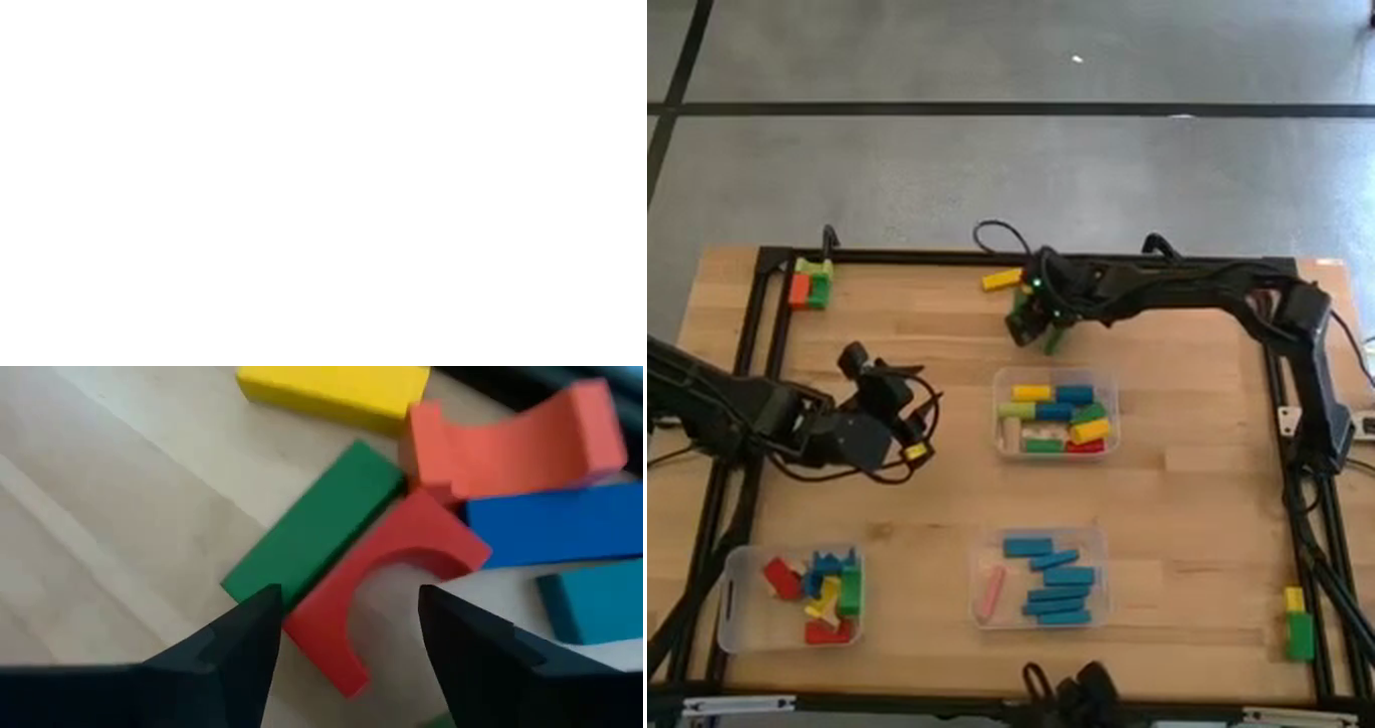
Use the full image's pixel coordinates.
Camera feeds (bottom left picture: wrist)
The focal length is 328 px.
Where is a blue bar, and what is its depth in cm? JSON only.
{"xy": [553, 521], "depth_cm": 11.1}
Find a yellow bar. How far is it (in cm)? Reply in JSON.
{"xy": [331, 387], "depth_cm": 13.0}
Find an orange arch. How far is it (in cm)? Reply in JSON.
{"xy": [513, 440], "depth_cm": 11.6}
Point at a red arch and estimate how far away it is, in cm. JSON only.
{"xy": [339, 580], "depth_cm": 10.2}
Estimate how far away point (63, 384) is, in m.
0.17
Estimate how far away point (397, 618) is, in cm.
12.4
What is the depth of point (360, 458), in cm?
12.3
